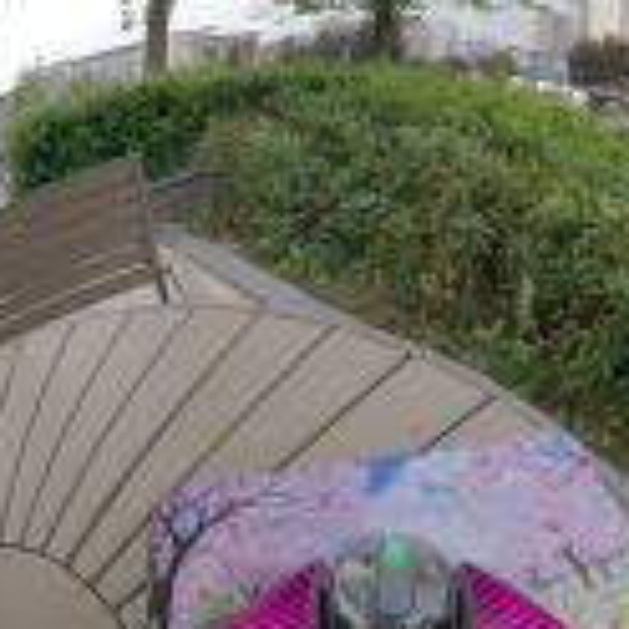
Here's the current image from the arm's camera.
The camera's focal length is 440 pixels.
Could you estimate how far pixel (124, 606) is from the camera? 18.3 cm
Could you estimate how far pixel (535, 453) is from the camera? 24.6 cm
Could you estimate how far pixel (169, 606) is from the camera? 18.1 cm
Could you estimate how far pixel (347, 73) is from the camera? 320.2 cm
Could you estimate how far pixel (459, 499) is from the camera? 22.4 cm
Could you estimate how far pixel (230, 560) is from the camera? 20.4 cm
